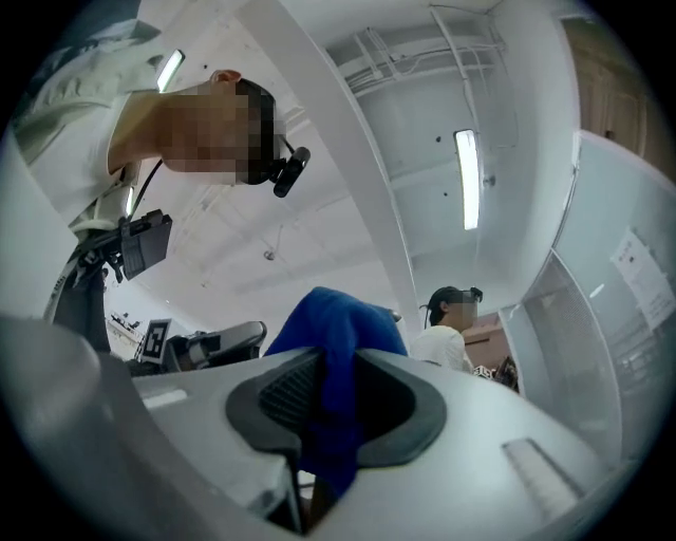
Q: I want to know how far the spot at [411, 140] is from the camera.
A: 65.1in
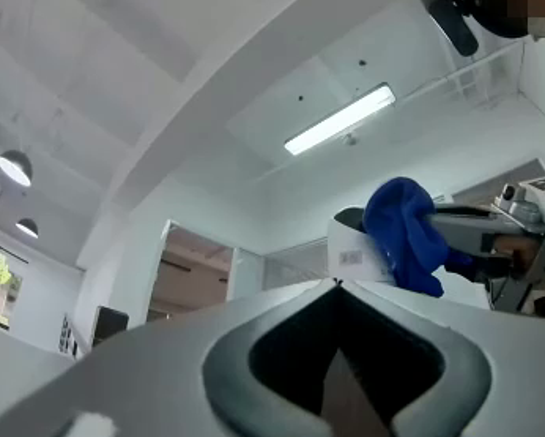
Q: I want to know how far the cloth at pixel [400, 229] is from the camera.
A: 7.6in
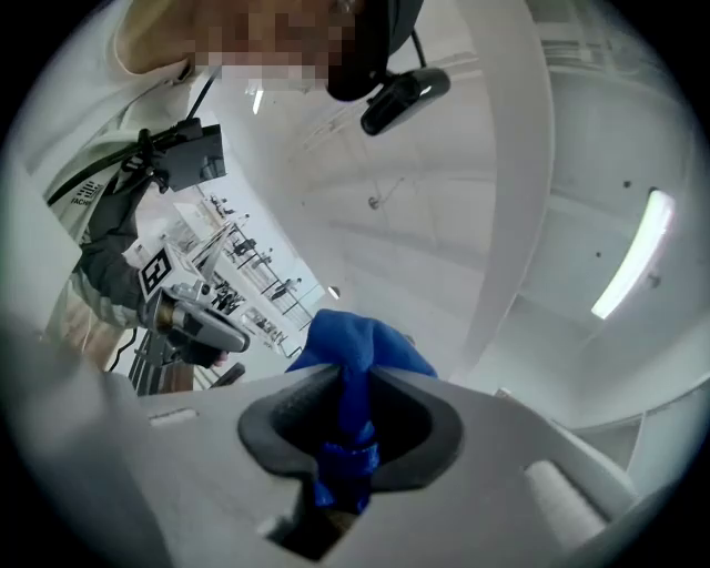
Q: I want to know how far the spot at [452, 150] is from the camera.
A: 59.9in
